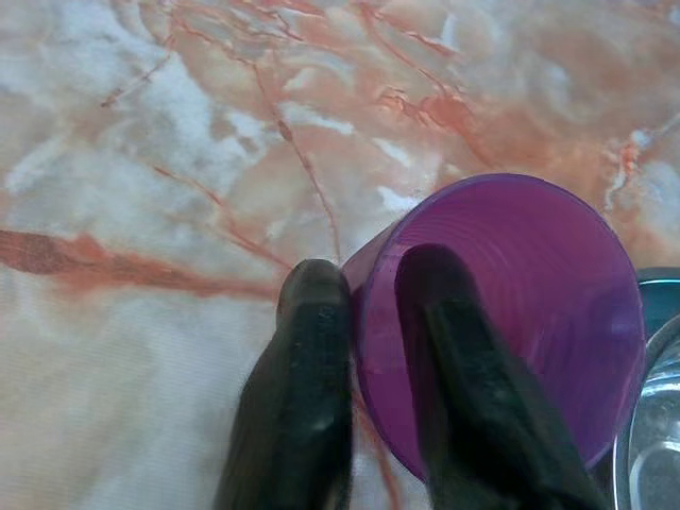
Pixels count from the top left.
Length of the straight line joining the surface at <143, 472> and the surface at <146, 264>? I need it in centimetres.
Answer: The distance is about 7.7 centimetres.
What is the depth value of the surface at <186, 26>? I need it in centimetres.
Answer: It's 22.8 centimetres away.
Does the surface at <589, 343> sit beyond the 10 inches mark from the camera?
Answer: No
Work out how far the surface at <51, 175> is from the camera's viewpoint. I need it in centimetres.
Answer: 18.0 centimetres, roughly.
